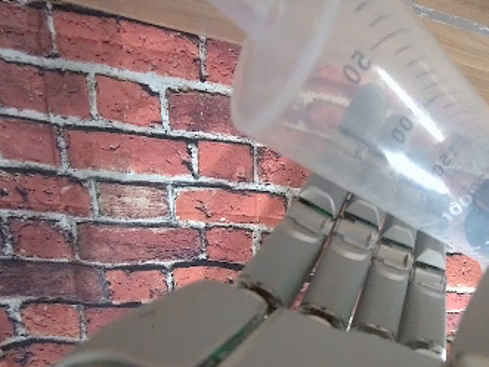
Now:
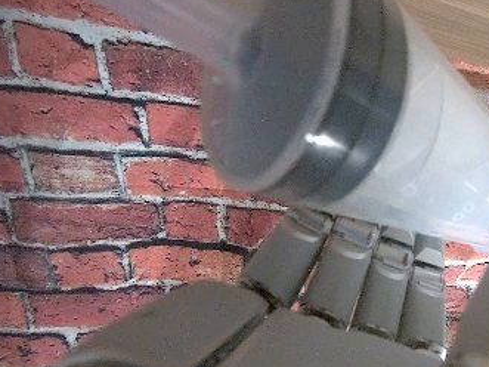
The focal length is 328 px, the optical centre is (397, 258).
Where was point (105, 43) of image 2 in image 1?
[168, 91]
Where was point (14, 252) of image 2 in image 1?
[75, 268]
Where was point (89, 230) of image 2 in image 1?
[141, 250]
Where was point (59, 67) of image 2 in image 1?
[129, 111]
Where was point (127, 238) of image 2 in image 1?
[172, 259]
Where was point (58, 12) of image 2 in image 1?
[132, 66]
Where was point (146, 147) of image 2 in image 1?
[195, 178]
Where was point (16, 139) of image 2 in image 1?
[88, 171]
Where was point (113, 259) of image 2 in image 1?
[158, 277]
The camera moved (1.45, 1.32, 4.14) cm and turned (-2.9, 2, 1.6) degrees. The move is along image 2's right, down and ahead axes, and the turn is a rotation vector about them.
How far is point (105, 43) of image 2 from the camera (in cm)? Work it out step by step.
In image 1: (168, 91)
Lens distortion: small, but non-square pixels can throw off triangulation
Depth by eye ≈ 43.7 cm
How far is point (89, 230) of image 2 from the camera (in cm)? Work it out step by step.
In image 1: (141, 250)
Lens distortion: small
Without the rotation = (141, 250) rotated by (2.9, -2, -1.6) degrees = (121, 240)
Disparity in x = 121 − 89 = 32 px
Pixels from centre = 121 − 397 = -276 px
Depth = (focal length × move right − pixels from centre × move ahead) ÷ disparity = (328 × 1.45 − (-276) × 4.14) ÷ 32 = (475.6 − (-1142.64)) ÷ 32 = 1618.24 ÷ 32 = 50.6 cm
